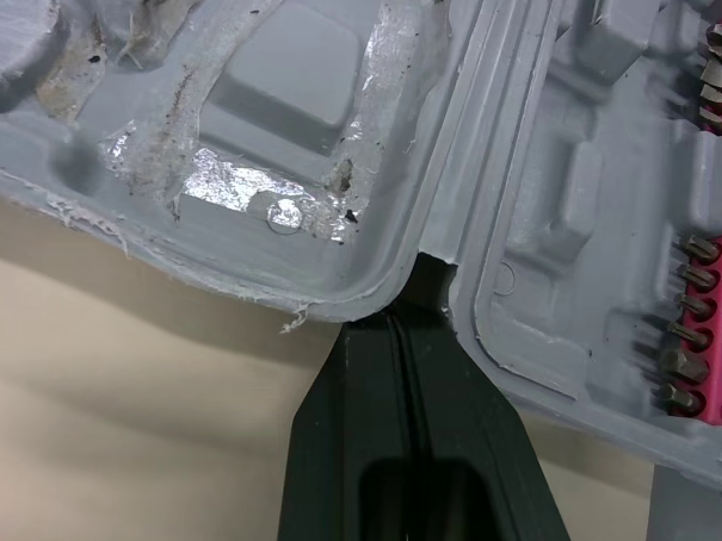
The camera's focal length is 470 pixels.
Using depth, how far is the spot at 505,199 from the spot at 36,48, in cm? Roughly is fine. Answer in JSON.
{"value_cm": 9}
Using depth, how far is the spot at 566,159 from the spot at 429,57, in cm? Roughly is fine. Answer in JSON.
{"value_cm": 4}
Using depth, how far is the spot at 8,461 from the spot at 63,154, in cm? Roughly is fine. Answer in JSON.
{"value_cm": 6}
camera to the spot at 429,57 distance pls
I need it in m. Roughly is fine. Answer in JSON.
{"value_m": 0.10}
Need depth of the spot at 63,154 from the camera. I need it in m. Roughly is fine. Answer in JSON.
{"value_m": 0.08}
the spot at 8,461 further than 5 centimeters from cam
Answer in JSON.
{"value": true}
